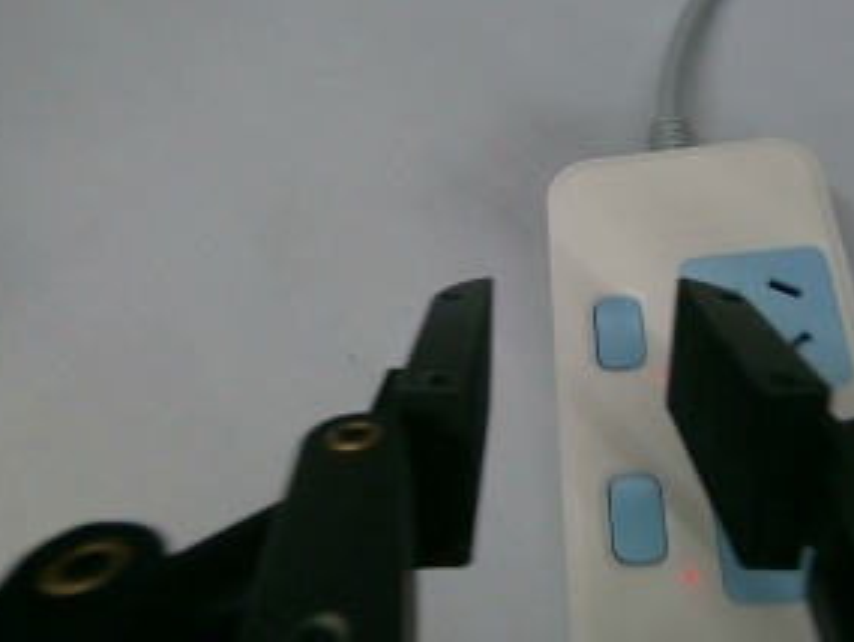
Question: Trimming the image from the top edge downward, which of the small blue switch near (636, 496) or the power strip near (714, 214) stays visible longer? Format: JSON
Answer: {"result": "the small blue switch"}

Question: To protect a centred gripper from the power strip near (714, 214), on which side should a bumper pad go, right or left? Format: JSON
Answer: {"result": "right"}

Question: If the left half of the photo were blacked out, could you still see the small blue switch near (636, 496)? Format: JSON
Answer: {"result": "yes"}

